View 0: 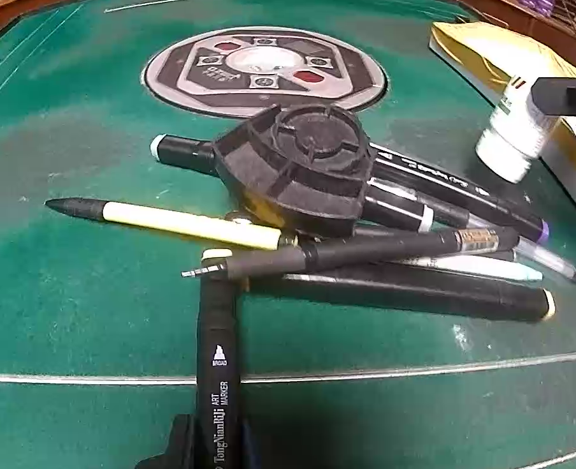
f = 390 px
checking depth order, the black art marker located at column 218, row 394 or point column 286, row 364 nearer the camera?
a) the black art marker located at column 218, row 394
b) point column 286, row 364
a
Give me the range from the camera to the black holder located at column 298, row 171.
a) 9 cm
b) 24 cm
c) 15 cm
c
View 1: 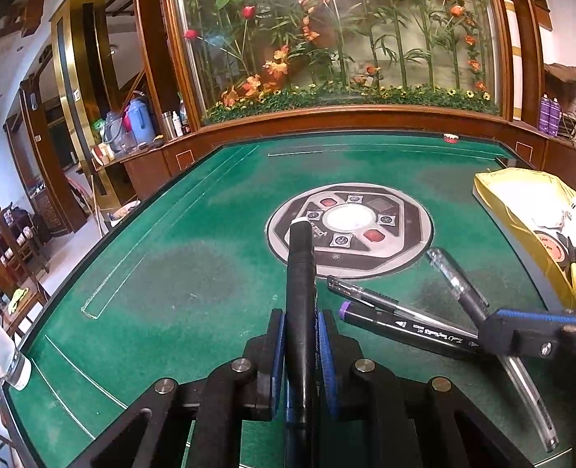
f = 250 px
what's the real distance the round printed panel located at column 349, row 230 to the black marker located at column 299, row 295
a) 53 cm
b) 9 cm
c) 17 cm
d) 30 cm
c
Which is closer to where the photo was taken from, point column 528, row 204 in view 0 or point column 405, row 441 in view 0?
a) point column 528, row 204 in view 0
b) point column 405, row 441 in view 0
b
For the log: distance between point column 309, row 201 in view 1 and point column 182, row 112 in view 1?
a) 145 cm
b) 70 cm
a
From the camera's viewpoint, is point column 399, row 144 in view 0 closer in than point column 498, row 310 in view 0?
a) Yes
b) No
b
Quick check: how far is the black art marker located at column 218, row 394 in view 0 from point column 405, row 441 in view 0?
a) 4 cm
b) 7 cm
b
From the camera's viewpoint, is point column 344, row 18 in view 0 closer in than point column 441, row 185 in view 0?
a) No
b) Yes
a
